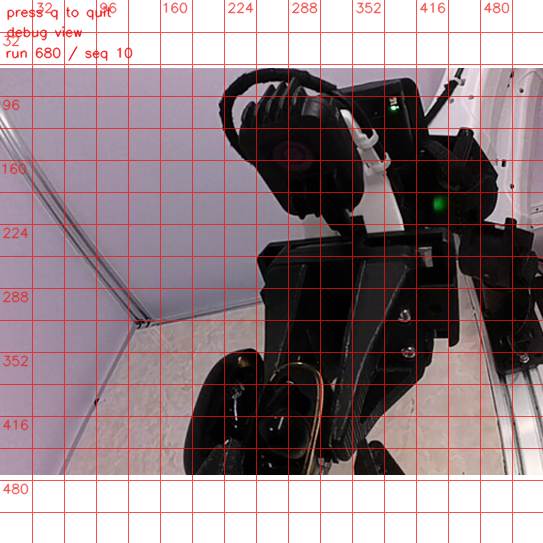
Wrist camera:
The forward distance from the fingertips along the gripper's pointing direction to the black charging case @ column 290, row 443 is 1.1cm.
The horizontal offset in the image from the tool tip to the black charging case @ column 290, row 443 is 0.2cm left.
